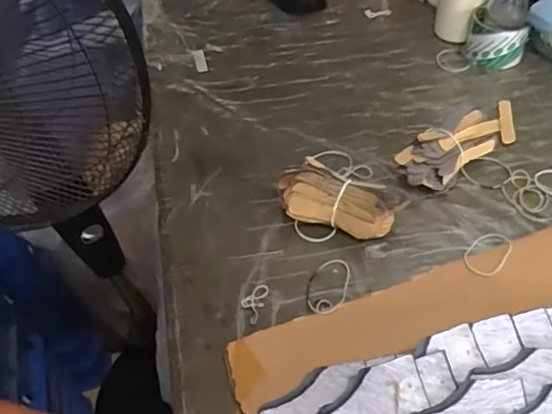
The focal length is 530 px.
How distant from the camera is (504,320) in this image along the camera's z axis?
0.41 meters

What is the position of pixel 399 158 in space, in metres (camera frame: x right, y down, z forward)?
(0.137, -0.054, 0.579)

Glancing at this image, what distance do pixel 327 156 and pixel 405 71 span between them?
22.1 centimetres

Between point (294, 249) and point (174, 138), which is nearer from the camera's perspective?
point (294, 249)

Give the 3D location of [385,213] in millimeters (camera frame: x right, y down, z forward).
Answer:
(112, 6, 532)

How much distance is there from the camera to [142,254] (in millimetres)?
930

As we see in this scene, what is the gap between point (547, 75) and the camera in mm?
712

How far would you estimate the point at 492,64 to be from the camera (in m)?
0.73

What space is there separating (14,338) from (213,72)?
55.0cm

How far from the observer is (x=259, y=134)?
2.180 feet

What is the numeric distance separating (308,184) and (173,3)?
1.682 feet

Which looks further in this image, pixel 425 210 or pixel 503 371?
pixel 425 210

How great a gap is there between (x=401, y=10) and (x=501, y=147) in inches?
13.81

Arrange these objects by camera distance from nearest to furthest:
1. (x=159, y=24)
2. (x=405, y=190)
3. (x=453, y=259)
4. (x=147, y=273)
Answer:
1. (x=453, y=259)
2. (x=405, y=190)
3. (x=159, y=24)
4. (x=147, y=273)

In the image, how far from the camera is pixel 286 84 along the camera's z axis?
74.1 cm

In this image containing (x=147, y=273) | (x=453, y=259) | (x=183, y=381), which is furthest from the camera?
(x=147, y=273)

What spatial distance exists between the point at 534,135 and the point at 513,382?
14.80 inches

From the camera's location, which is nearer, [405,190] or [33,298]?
[405,190]

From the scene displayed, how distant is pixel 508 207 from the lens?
1.838 feet

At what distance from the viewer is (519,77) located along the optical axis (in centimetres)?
71.6

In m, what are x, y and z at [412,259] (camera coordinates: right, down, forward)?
(0.139, 0.053, 0.527)

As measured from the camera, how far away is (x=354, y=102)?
70.3cm

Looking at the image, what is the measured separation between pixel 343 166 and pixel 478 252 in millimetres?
182
